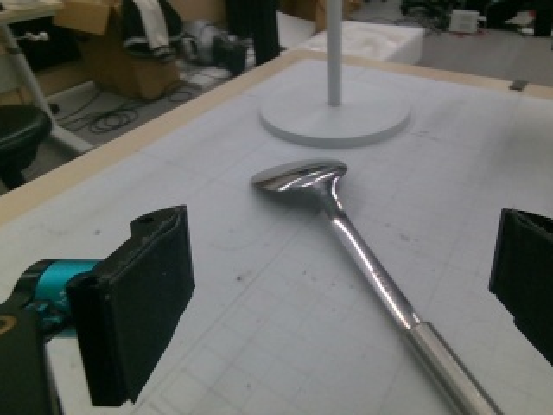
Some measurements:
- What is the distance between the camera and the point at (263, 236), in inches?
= 13.4
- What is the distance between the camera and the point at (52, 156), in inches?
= 71.1
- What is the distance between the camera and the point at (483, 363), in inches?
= 9.0
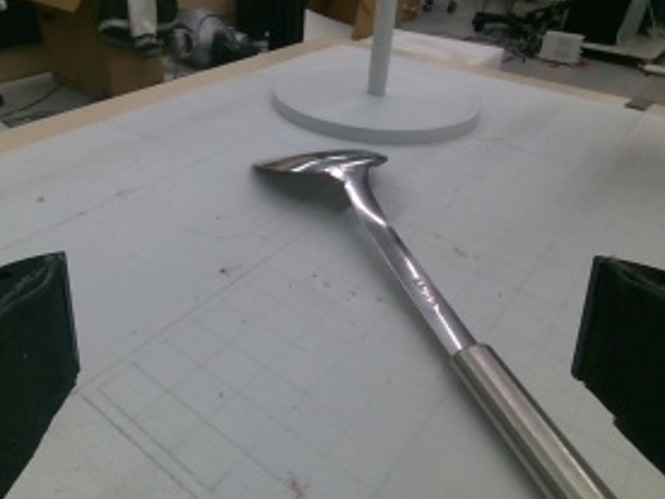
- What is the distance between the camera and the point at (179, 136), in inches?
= 17.6
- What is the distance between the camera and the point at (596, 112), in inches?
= 22.6
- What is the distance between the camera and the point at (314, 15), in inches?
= 109.0
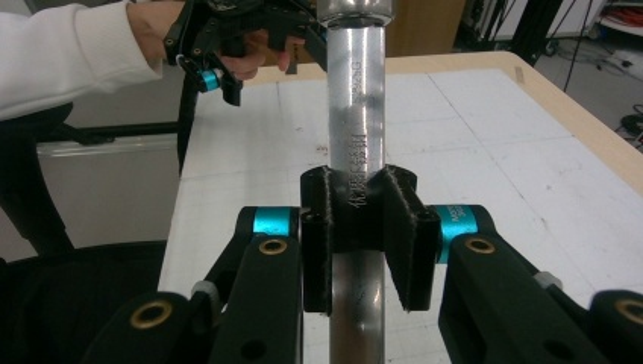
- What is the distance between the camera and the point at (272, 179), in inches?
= 14.9
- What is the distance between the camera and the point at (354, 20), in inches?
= 3.8
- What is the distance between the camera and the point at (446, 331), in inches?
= 2.9
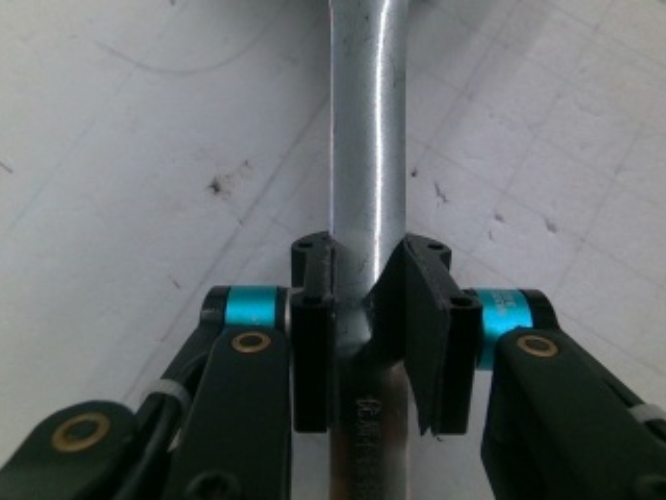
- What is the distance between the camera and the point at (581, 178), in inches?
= 4.8
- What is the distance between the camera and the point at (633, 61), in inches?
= 5.1
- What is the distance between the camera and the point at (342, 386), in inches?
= 3.4
